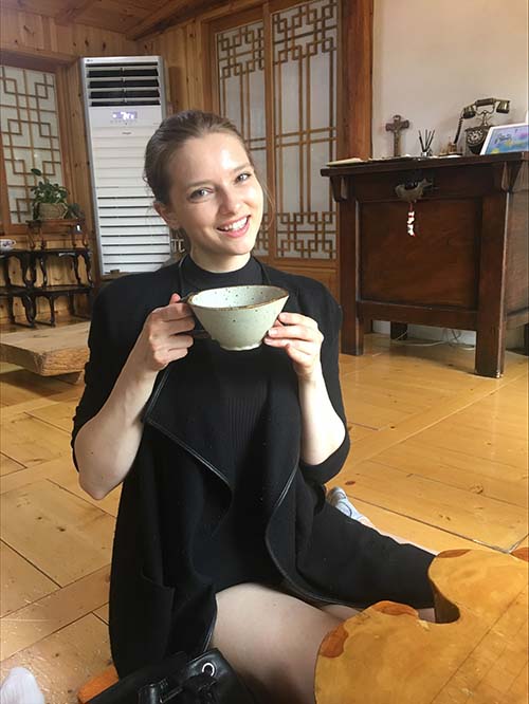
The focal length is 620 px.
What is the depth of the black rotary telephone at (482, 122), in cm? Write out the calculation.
Edges: (492, 97), (453, 151)
Physical span across the view ≈ 33.3 cm
Apparent span = √((492 − 453)² + (151 − 97)²) = 67 px
Depth = focal length × physical span / apparent span = 620 × 33.3 / 67 = 308.1 cm
